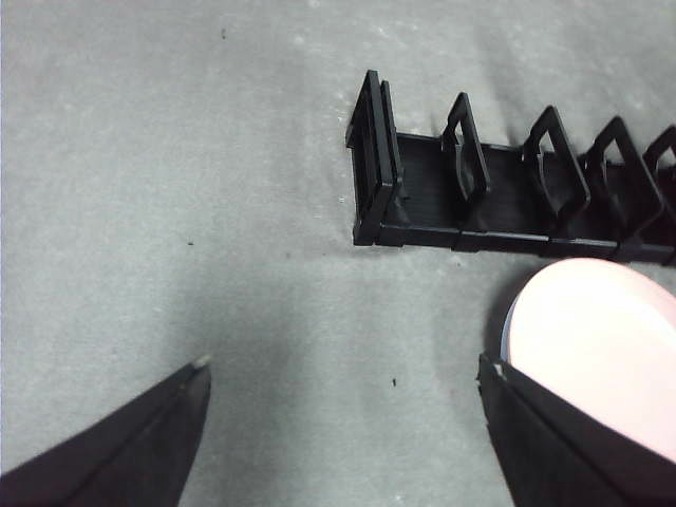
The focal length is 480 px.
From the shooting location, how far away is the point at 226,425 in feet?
0.987

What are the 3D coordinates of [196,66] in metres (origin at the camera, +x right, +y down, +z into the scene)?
(-0.141, -0.178, 0.455)

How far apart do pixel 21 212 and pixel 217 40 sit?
0.824 ft

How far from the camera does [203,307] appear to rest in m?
0.336

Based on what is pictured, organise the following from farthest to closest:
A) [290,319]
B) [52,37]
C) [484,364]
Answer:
1. [52,37]
2. [290,319]
3. [484,364]

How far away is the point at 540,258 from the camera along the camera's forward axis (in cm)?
43.4

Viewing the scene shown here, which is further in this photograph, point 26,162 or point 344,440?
point 26,162

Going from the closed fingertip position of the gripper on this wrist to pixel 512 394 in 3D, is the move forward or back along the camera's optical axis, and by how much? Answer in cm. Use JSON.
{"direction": "back", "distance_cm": 2.4}

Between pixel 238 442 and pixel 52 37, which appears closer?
pixel 238 442

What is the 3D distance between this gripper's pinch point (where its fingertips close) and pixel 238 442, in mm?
206

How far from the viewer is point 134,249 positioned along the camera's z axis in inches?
13.63

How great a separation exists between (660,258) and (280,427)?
1.266ft

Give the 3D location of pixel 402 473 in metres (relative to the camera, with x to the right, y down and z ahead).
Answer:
(0.037, 0.142, 0.310)

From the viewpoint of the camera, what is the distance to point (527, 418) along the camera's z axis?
0.094 metres

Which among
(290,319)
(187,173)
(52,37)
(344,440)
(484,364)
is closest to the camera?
(484,364)

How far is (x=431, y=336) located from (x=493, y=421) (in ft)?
0.845

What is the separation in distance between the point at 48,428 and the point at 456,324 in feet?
0.922

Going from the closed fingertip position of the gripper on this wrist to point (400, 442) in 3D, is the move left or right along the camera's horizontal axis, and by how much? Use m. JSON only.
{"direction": "right", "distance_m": 0.035}

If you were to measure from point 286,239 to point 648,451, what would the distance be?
1.051ft

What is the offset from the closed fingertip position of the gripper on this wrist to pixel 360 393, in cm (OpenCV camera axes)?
(0.9, 6.6, 20.7)

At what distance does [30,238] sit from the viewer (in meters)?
0.333

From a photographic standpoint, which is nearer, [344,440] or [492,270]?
[344,440]

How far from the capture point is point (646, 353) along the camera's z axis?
0.391 meters

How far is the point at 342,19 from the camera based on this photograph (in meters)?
0.547

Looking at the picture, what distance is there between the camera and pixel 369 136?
1.277ft

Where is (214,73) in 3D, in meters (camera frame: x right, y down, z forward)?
(-0.124, -0.171, 0.456)

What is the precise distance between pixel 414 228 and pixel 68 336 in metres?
0.257
